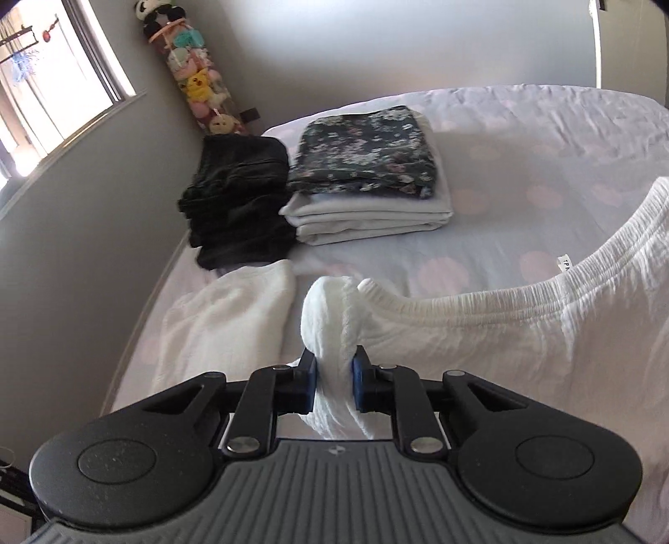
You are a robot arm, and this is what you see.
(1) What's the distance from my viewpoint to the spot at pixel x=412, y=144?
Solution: approx. 49.6 centimetres
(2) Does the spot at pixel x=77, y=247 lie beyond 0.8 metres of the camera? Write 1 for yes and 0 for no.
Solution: 1
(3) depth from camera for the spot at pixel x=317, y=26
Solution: approx. 137.9 centimetres
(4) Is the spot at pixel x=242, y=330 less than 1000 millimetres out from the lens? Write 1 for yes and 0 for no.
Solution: 1
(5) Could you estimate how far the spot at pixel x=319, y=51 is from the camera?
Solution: approx. 150.6 centimetres
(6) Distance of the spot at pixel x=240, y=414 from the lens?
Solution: approx. 7.1 centimetres
